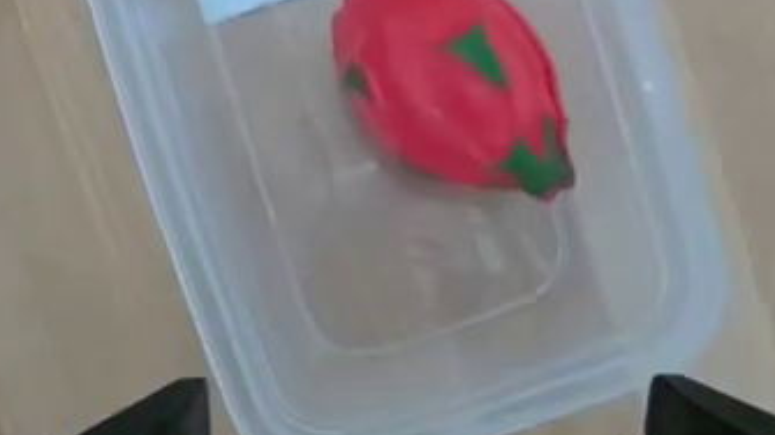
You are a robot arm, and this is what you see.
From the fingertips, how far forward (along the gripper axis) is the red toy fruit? Approximately 8.8 centimetres.
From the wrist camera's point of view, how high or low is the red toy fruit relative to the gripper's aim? Up by 4.0 centimetres.
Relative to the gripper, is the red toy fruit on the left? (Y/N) N.
